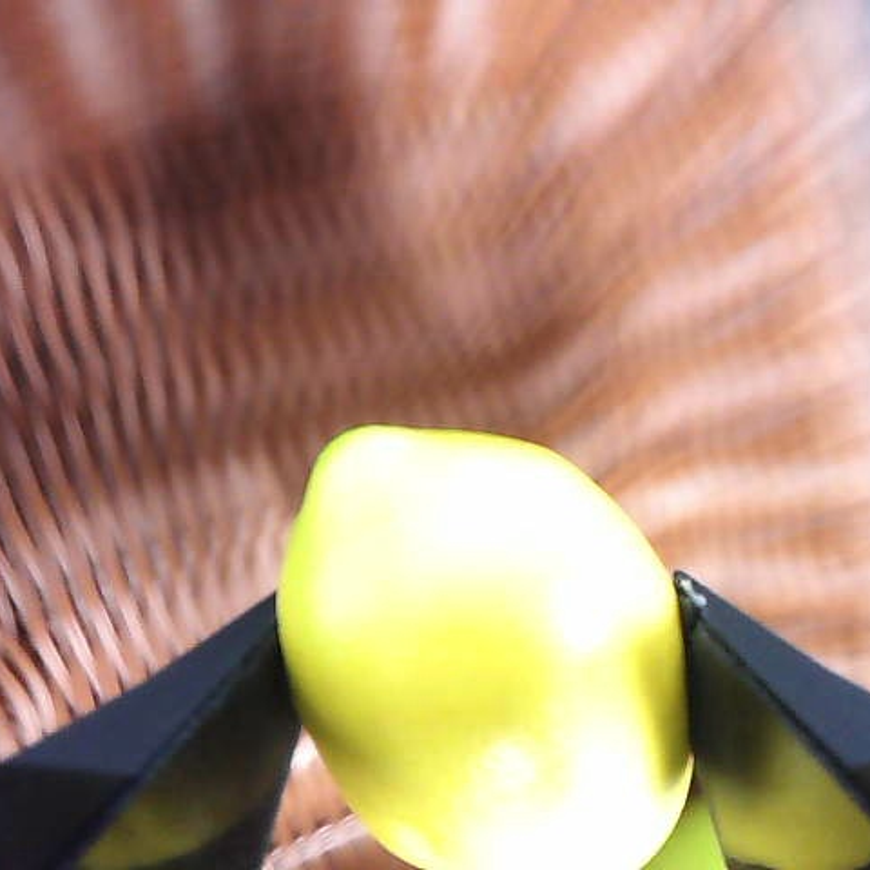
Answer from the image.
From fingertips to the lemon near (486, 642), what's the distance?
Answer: 0.037m
